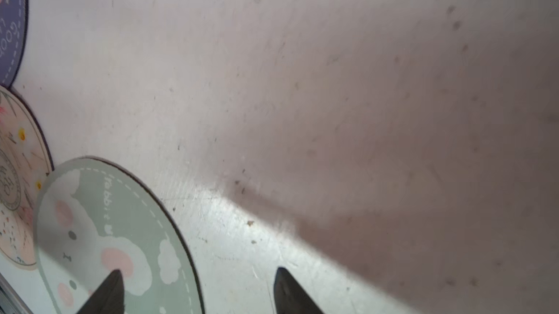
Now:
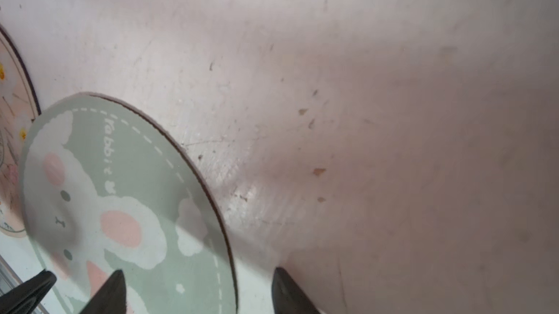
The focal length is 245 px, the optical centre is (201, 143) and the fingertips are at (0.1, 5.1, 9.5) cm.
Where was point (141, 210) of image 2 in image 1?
[132, 248]
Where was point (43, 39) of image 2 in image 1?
[58, 114]
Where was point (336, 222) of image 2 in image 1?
[264, 258]
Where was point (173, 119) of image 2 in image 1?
[154, 181]
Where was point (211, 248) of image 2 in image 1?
[184, 277]
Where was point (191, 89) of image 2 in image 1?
[166, 161]
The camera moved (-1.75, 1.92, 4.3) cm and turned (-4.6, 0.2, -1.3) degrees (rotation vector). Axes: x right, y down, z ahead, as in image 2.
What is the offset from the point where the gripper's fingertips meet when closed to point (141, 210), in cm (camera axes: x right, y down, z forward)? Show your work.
Same point in image 1: (132, 248)
Lens distortion: small, but non-square pixels can throw off triangulation
Depth ≈ 13.3 cm
Right of the camera ≈ -3.3 cm
Down from the camera ≈ 3.4 cm
Offset = (right, down, depth) − fingertips = (-3.3, 3.4, 13.3) − (0.1, 5.1, 9.5) = (-3.4, -1.7, 3.8) cm
Between the fingers? no
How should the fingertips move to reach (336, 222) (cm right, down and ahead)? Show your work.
Same point in image 1: (264, 258)
Lens distortion: small
With the camera's turn undone = (264, 258) rotated by (4.6, -0.2, 1.3) degrees = (259, 236)
Shift in x = 259 − 336 = -77 px
Pixels from centre = 259 − 201 = 58 px
Depth = (focal length × move right − pixels from centre × move ahead) ÷ shift = (245 × (-1.75) − 58 × 4.3) ÷ (-77) = (-428.75 − 249.4) ÷ (-77) = -678.15 ÷ (-77) = 8.8 cm
Right of the camera ≈ 4.9 cm
Down from the camera ≈ 2.6 cm
Offset = (right, down, depth) − fingertips = (4.9, 2.6, 8.8) − (0.1, 5.1, 9.5) = (4.8, -2.5, -0.7) cm
Between the fingers? no
